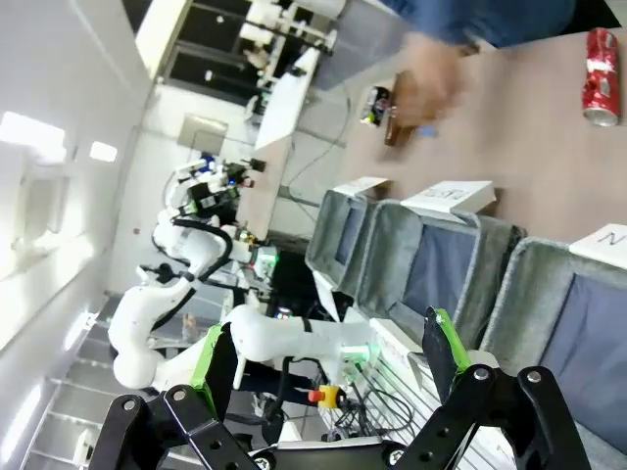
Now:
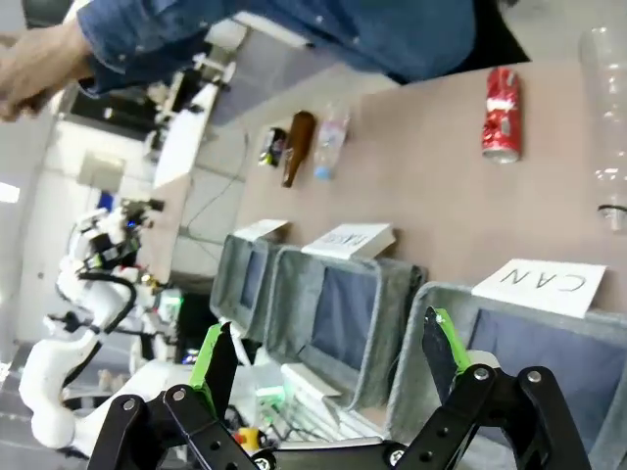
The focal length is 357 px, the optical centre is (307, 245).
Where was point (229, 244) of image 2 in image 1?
[328, 199]
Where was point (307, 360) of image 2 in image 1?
[396, 318]
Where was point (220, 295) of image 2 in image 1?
[316, 250]
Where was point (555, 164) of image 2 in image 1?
out of view
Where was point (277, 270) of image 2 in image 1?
[375, 224]
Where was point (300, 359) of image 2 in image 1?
[389, 316]
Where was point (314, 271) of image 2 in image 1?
[412, 228]
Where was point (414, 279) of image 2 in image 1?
[513, 239]
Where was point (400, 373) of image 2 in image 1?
[490, 331]
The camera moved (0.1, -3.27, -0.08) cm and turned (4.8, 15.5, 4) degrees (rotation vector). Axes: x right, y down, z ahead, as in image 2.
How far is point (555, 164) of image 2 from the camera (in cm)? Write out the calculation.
In image 1: out of view, so can't triangulate
Depth by eye ≈ 37.0 cm
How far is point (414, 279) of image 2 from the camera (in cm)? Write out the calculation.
In image 1: (513, 239)
Lens distortion: too large to triangulate
Depth by eye ≈ 48.0 cm
